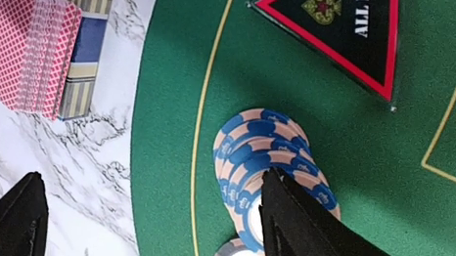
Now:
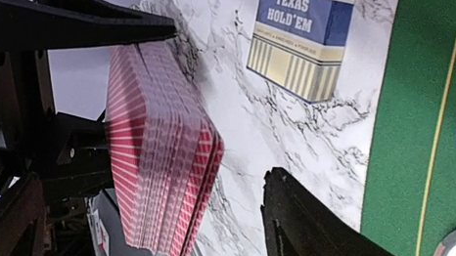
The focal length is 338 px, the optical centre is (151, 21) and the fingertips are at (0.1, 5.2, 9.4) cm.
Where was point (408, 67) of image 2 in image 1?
[160, 85]
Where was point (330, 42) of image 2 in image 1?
[79, 59]
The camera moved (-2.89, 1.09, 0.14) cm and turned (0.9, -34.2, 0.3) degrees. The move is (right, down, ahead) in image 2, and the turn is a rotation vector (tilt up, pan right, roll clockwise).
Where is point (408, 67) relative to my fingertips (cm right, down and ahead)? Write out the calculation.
In image 1: (160, 85)
Lens distortion: too large to triangulate
Depth ≈ 12.6 cm
Right of the camera ≈ 12.1 cm
Down from the camera ≈ 2.2 cm
Offset = (right, down, depth) - fingertips = (12.1, 2.2, 12.6) - (0.1, 5.2, 9.4) = (12.0, -3.0, 3.2) cm
Would closing now pinch that exact spot? no
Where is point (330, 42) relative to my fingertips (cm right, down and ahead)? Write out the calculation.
In image 1: (79, 59)
Lens distortion: too large to triangulate
Depth ≈ 16.2 cm
Right of the camera ≈ 9.5 cm
Down from the camera ≈ 1.1 cm
Offset = (right, down, depth) - fingertips = (9.5, 1.1, 16.2) - (0.1, 5.2, 9.4) = (9.4, -4.1, 6.8) cm
Would closing now pinch that exact spot? no
